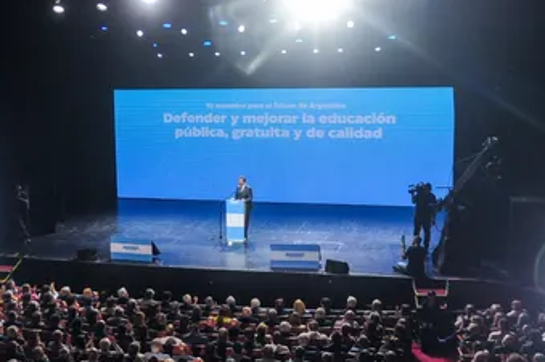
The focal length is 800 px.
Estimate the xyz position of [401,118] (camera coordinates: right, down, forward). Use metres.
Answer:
(3.48, -1.70, 22.11)

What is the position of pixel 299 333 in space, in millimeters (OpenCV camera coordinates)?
(425, 2417, 12616)

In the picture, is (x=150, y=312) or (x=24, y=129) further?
(x=24, y=129)

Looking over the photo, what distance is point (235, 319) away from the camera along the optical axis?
1308 cm

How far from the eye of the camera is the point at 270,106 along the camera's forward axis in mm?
22992

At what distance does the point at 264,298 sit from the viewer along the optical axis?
53.8 ft

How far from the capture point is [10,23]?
1916 cm

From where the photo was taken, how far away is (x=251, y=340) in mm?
11989

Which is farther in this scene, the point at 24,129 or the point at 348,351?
the point at 24,129

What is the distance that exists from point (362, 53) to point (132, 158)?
7495 millimetres

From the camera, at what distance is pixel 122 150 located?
24.1 m

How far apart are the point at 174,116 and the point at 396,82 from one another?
21.2 feet

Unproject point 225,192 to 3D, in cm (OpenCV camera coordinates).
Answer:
(-137, 33, 2315)

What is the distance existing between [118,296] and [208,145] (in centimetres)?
944

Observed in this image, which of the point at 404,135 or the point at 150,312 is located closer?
the point at 150,312

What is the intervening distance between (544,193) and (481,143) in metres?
3.00

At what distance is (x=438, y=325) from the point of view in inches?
583

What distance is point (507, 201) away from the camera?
1723cm

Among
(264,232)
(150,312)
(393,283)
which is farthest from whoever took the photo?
(264,232)

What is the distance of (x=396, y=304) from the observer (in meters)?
16.1

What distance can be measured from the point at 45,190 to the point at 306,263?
808cm

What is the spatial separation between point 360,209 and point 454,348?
8359mm

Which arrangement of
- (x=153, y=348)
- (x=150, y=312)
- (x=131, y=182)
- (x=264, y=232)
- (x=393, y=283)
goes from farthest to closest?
(x=131, y=182)
(x=264, y=232)
(x=393, y=283)
(x=150, y=312)
(x=153, y=348)
